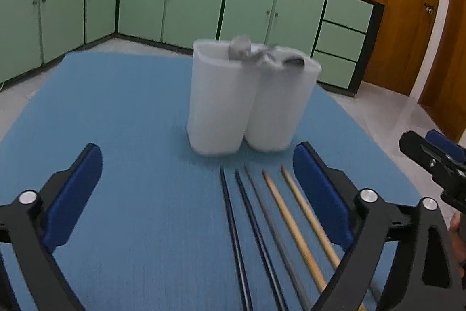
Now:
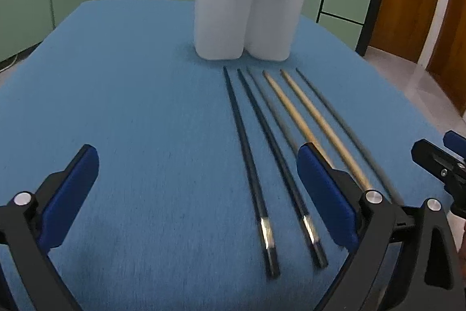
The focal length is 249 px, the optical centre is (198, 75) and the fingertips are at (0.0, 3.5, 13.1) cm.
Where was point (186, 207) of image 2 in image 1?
out of view
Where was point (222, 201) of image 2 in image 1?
out of view
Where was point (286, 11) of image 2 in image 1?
[294, 106]
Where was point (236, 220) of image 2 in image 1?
out of view
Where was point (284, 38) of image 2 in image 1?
[289, 130]
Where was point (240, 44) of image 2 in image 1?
[239, 139]
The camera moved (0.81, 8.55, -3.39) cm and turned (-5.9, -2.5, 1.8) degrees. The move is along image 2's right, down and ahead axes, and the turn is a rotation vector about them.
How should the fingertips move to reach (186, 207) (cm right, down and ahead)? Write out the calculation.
Match in image 1: out of view, so can't triangulate
Depth by eye ≈ 14.7 cm
Right of the camera ≈ -0.7 cm
Down from the camera ≈ 8.7 cm
From the fingertips = (right, down, depth) - fingertips = (-0.7, 8.7, 14.7) - (0.0, 3.5, 13.1) = (-0.7, 5.2, 1.6) cm
Between the fingers? no
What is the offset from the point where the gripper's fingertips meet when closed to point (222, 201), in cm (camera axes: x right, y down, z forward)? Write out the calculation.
Match in image 1: out of view, so can't triangulate
Depth by eye ≈ 15.3 cm
Right of the camera ≈ 1.7 cm
Down from the camera ≈ 8.6 cm
From the fingertips = (right, down, depth) - fingertips = (1.7, 8.6, 15.3) - (0.0, 3.5, 13.1) = (1.7, 5.1, 2.2) cm
Between the fingers? no
